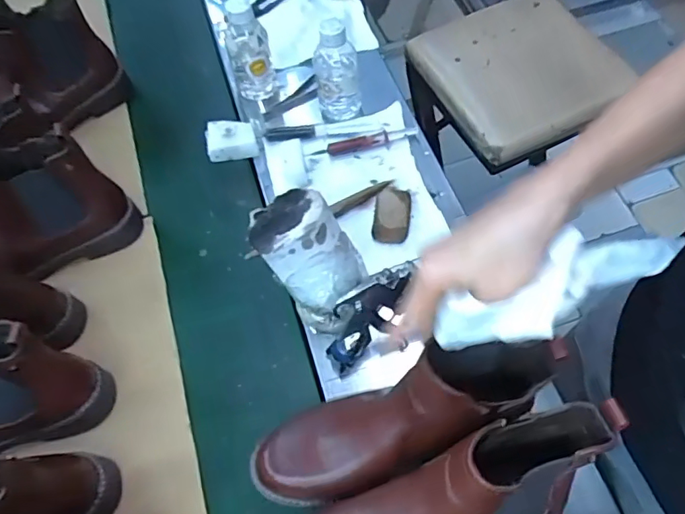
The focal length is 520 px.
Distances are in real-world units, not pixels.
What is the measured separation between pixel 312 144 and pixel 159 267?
254mm

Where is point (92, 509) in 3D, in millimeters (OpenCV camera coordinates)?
(-235, 239, 510)

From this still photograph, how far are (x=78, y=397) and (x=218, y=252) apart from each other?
0.228 metres

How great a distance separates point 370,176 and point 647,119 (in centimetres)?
38.9

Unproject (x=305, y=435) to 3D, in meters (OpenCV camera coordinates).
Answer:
(-0.032, 0.156, 0.457)

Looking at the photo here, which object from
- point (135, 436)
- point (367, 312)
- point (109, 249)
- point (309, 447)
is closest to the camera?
point (309, 447)

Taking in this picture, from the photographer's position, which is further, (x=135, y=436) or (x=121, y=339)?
(x=121, y=339)

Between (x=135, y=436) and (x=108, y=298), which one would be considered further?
(x=108, y=298)

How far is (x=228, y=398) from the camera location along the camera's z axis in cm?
58.7

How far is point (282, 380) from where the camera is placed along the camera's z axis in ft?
1.936

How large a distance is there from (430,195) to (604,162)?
0.343 m

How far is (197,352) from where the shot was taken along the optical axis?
61.7cm

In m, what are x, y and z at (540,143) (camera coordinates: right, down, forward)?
(0.306, -0.177, 0.781)

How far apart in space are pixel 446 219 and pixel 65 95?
1.894ft

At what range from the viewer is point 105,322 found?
0.642 metres

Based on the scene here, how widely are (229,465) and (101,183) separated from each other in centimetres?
35.4

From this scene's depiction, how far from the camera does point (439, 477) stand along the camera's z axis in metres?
0.362

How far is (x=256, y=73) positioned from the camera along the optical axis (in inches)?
28.71

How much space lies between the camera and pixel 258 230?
504 mm

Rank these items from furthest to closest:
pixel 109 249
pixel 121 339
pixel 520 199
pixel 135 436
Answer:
pixel 109 249 → pixel 121 339 → pixel 135 436 → pixel 520 199

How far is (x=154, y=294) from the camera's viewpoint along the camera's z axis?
660 mm

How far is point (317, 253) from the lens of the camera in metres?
0.490

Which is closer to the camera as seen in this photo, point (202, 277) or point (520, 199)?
point (520, 199)
